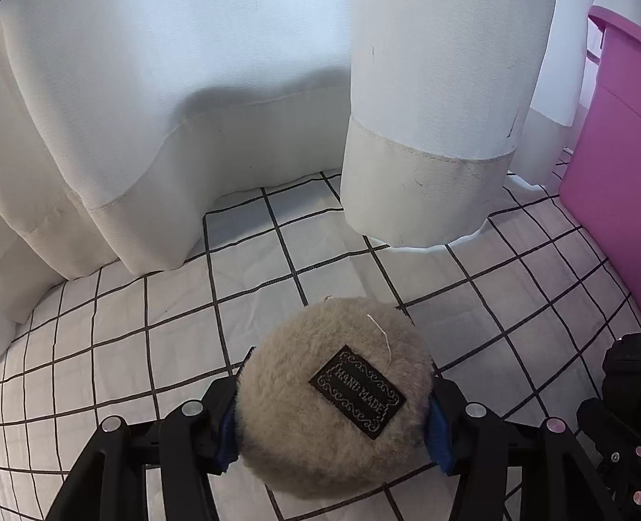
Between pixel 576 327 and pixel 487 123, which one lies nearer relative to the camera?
pixel 487 123

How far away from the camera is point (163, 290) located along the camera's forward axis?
165 mm

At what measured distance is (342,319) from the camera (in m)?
0.093

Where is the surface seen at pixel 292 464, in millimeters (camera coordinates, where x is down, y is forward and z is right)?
(60, 70, -9)

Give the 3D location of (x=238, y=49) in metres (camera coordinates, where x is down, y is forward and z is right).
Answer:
(-0.121, 0.129, -0.048)

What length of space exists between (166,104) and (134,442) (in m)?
0.164

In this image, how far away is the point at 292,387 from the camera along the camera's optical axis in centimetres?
8.1

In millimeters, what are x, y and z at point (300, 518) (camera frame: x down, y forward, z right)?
(113, 90, -11)

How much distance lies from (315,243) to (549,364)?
0.529ft

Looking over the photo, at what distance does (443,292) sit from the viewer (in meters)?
0.154

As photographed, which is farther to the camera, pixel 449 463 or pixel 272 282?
pixel 272 282

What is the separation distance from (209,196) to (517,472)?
0.255 m

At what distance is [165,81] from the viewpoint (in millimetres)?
122

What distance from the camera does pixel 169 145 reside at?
142 mm

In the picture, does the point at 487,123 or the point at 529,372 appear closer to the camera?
the point at 487,123

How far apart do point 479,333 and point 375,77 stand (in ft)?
0.448

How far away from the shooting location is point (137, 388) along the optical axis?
12.8 cm

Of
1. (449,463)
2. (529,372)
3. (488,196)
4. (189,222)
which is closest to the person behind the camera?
(449,463)

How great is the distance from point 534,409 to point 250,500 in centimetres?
15.2

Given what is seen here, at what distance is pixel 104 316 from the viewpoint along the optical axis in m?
0.156

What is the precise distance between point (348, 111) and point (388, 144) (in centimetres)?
8.3

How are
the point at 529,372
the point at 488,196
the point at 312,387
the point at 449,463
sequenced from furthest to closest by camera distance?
the point at 488,196 > the point at 529,372 > the point at 312,387 > the point at 449,463

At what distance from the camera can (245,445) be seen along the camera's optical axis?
75 mm
